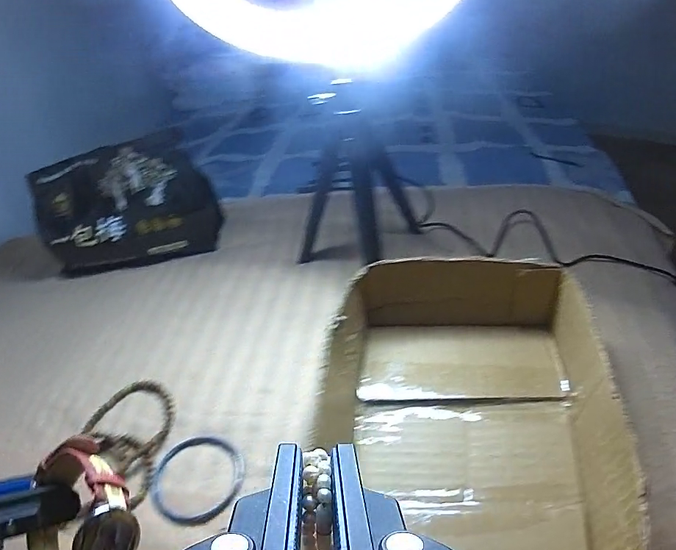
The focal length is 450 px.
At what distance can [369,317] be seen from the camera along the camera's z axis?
1.196ft

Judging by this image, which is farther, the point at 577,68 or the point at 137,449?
the point at 577,68

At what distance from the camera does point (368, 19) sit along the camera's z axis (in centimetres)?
29.1

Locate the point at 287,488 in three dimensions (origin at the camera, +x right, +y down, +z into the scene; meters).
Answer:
(-0.011, 0.047, 0.091)

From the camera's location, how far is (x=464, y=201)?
0.521 meters

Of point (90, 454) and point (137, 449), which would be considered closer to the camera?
point (90, 454)

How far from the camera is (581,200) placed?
0.502 m

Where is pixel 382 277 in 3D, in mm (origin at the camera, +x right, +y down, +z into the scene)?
(34, 2, 347)

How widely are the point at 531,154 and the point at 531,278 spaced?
0.399 meters

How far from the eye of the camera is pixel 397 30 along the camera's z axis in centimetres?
28.9

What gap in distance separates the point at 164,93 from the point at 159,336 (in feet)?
3.035

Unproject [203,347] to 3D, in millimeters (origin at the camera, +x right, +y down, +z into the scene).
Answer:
(-122, 64, 393)

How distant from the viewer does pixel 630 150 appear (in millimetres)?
1348

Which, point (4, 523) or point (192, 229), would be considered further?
point (192, 229)

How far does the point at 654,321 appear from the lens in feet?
1.105

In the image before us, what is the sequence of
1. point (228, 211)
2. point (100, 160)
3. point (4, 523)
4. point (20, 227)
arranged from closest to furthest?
point (4, 523) → point (100, 160) → point (228, 211) → point (20, 227)

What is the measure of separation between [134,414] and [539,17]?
63.48 inches

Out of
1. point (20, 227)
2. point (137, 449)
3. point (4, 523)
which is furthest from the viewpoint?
point (20, 227)

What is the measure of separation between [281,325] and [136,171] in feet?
0.826

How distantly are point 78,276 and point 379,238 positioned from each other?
15.89 inches

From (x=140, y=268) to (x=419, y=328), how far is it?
34.8cm

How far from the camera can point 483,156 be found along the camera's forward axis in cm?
64.4

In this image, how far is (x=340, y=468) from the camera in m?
0.102
